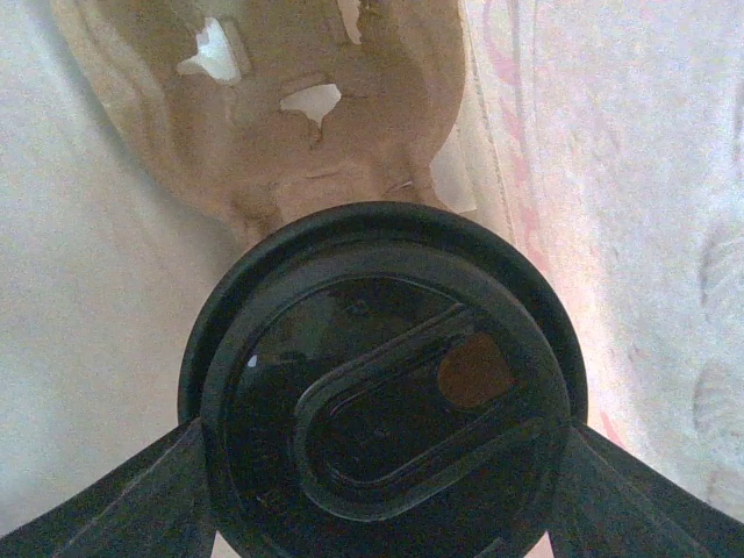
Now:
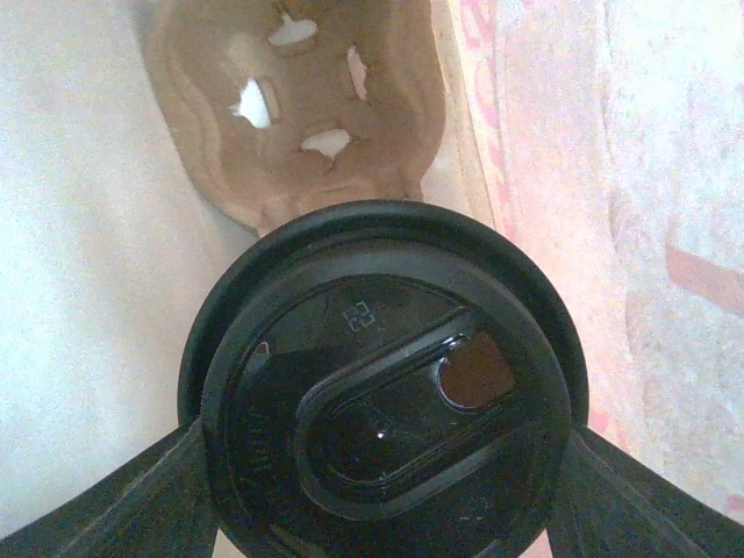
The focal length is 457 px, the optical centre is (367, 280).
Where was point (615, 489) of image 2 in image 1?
on the gripper
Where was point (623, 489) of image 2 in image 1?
on the gripper
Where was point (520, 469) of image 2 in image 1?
on the gripper
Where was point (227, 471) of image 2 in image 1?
on the gripper
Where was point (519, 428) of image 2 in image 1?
on the gripper
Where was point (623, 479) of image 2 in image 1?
on the gripper
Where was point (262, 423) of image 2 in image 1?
on the gripper
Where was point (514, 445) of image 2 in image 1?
on the gripper
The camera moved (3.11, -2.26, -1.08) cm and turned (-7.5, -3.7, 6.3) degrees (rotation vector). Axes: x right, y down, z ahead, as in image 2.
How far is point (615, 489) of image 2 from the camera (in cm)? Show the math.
Match in image 1: it moves with the camera, so can't triangulate
Estimated depth ≈ 6.6 cm
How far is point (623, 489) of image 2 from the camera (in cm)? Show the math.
Match in image 1: it moves with the camera, so can't triangulate
Estimated depth ≈ 6.5 cm
